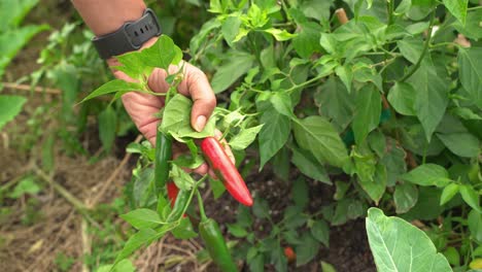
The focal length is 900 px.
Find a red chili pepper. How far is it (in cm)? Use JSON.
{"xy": [226, 170], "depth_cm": 85.6}
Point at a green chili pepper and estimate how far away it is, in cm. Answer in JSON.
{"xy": [162, 160], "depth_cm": 88.6}
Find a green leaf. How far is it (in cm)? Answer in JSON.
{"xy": [429, 97], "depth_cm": 93.2}
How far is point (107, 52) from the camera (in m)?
1.04
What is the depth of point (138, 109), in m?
1.02
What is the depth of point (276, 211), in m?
1.24
